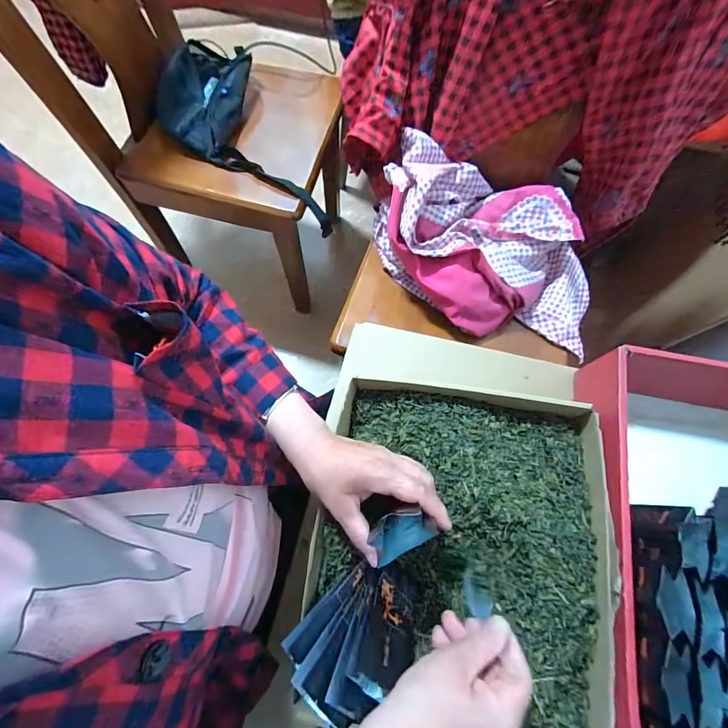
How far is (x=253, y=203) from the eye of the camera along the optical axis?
2.532 ft

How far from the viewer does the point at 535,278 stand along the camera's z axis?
66.9 centimetres

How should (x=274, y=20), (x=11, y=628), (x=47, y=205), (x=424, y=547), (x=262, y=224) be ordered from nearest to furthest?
(x=11, y=628)
(x=47, y=205)
(x=424, y=547)
(x=262, y=224)
(x=274, y=20)

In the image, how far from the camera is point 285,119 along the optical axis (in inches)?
34.25

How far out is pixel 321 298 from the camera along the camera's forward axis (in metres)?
1.224

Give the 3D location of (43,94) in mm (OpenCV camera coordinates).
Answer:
(-550, -462, 646)

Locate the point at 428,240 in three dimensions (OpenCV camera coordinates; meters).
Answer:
(0.107, -0.206, 0.627)

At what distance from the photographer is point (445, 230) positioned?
642 mm

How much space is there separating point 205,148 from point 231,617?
32.95 inches

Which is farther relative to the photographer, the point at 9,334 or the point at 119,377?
the point at 119,377

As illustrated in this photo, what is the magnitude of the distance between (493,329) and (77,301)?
0.607m

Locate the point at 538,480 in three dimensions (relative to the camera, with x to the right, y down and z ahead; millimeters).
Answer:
(183, 122, 395)

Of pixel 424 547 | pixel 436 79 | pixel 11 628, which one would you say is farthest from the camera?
pixel 436 79

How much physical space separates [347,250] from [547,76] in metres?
0.832

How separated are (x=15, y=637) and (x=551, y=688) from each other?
0.393 m

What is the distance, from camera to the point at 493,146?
65.4 centimetres

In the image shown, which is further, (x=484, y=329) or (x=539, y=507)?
(x=484, y=329)

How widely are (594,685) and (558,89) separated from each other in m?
0.747

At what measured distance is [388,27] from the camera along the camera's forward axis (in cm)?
59.7

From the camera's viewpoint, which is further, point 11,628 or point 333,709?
point 333,709

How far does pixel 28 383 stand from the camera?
0.572 ft

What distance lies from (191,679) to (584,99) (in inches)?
32.06

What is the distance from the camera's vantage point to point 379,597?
385 millimetres
